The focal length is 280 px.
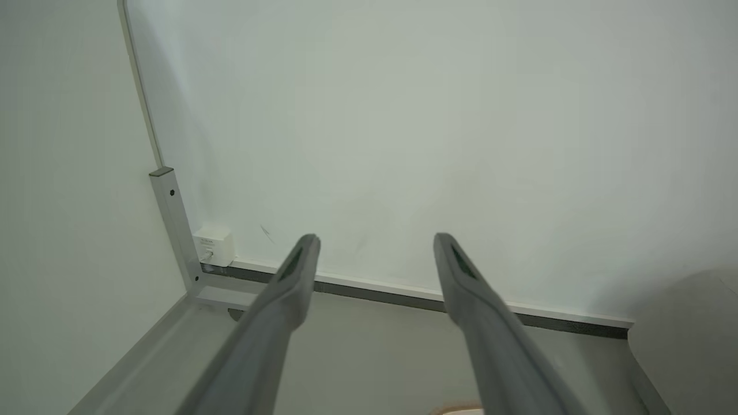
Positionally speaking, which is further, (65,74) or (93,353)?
(93,353)

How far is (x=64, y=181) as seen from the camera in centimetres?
36.6

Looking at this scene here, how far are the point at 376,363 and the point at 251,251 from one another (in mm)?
440

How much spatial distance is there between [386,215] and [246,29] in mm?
470

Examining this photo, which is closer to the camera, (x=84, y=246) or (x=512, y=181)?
(x=84, y=246)

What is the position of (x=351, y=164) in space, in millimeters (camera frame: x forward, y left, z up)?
(614, 36, 122)

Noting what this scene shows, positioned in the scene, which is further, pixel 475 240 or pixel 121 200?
pixel 475 240

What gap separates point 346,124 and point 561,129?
41.7cm

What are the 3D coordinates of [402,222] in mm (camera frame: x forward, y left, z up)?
(661, -80, -5)

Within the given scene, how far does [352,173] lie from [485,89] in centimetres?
30.7

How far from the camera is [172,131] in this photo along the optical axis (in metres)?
0.64

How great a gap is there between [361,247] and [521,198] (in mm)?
382

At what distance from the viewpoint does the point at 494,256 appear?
0.67 metres

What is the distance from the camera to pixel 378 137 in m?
0.58

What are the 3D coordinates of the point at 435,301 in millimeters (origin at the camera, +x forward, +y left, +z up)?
(754, -179, -221)

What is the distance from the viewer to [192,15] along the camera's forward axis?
1.711 feet

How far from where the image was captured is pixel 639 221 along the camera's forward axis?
57.3 cm

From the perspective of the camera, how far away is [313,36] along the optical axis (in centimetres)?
51.0

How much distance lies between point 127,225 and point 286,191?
0.31 metres

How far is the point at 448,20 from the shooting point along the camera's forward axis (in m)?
0.47

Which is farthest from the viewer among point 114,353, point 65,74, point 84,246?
point 114,353

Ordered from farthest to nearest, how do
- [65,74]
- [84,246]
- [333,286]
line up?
[333,286] > [84,246] > [65,74]

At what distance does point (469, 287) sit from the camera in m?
0.08
